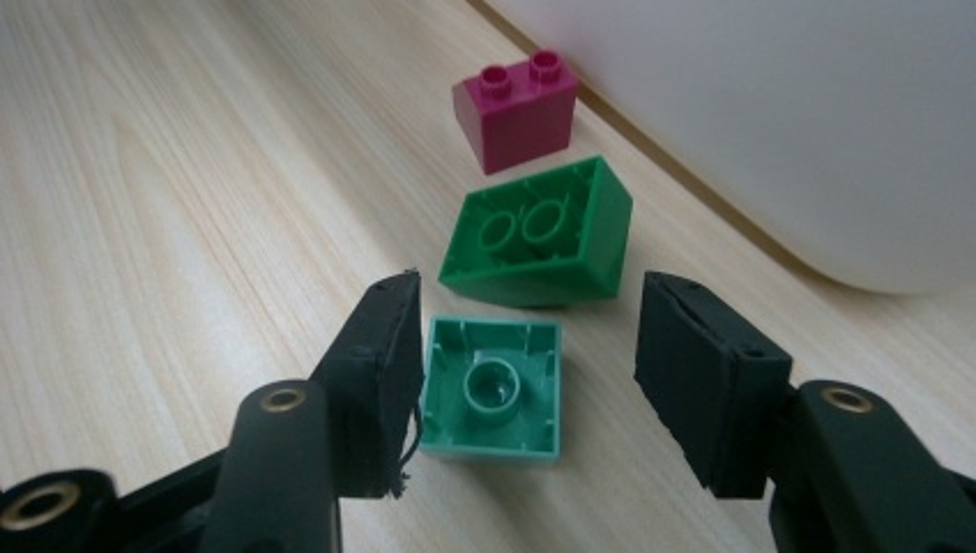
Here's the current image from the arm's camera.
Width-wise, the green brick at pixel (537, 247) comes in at 50 mm.
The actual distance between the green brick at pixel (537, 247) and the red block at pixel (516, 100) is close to 48 mm.
